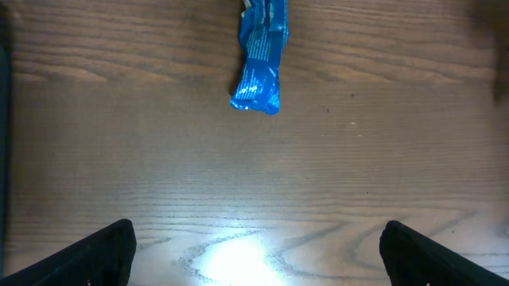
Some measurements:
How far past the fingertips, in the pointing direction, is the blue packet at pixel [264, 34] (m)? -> The blue packet at pixel [264, 34] is 0.230 m ahead.
